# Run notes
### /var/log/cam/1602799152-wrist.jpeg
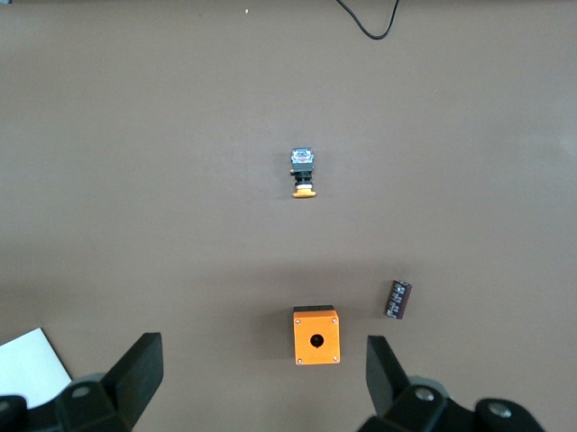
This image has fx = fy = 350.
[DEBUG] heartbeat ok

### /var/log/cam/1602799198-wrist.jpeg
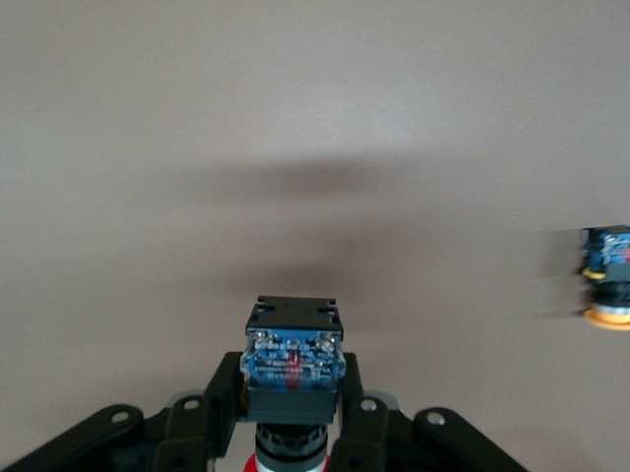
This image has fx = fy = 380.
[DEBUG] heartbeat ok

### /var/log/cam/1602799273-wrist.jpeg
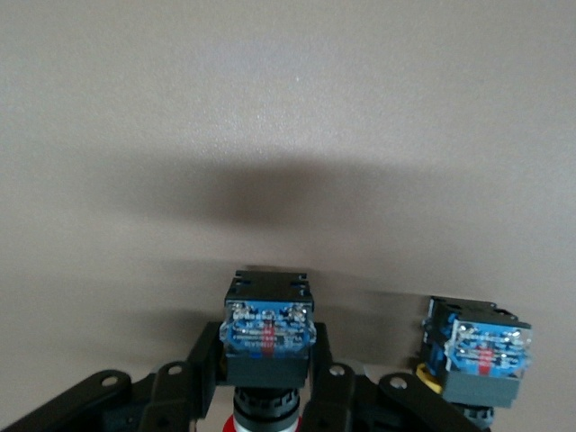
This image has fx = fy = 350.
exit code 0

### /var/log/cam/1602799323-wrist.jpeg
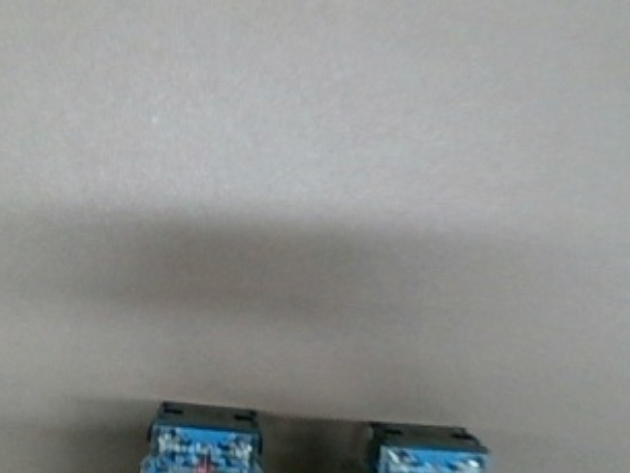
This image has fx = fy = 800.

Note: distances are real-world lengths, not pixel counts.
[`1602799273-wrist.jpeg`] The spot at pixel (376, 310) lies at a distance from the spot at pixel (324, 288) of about 1.1 inches.
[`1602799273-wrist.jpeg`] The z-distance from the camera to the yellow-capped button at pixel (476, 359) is 5.9 inches.
